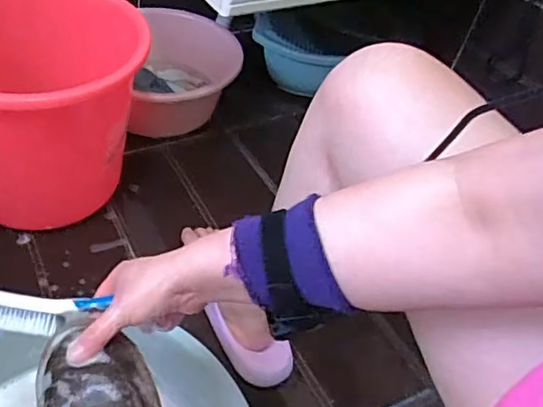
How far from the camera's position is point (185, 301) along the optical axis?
48.3 cm

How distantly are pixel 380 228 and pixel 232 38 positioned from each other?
91.0 cm

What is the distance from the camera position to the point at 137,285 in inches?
18.84

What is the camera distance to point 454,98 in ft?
1.63

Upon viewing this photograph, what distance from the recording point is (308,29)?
124.9cm

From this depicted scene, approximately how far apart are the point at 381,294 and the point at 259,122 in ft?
2.75

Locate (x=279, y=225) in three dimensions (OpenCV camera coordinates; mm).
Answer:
(3, 15, 464)

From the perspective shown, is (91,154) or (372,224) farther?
(91,154)

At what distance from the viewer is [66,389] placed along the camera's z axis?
457 millimetres

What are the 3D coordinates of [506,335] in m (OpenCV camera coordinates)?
(0.169, 0.094, 0.488)

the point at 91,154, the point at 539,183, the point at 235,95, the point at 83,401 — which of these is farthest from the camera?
the point at 235,95

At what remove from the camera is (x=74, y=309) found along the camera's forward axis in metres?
0.51

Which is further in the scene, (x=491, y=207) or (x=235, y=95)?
(x=235, y=95)

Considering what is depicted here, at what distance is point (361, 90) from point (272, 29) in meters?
0.78

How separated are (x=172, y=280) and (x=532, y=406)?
27.6cm

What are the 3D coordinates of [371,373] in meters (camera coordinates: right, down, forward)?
(0.144, 0.258, 0.982)

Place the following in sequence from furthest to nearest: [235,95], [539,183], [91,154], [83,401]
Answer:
[235,95]
[91,154]
[83,401]
[539,183]

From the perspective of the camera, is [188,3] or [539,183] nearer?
[539,183]

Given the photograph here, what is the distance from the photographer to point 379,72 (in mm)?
503

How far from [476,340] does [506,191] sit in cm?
18.5

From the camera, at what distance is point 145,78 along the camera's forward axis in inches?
48.21

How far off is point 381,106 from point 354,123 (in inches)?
1.42

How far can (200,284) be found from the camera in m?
0.47
